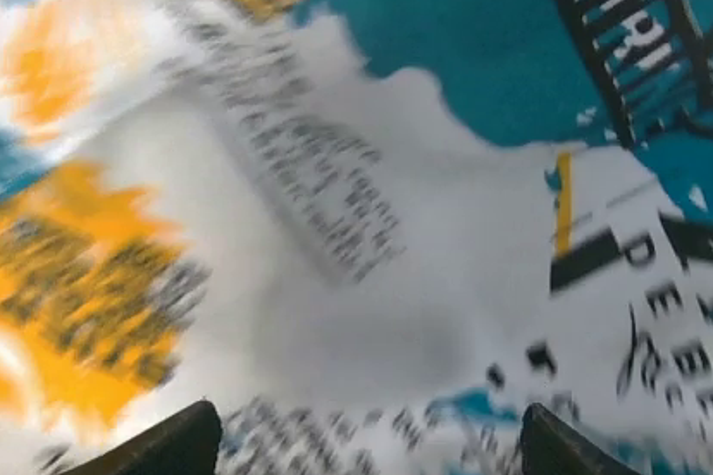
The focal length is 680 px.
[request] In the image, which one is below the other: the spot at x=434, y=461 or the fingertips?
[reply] the spot at x=434, y=461
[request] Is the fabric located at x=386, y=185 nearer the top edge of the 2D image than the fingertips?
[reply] yes
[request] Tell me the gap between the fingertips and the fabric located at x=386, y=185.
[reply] 0.051 metres
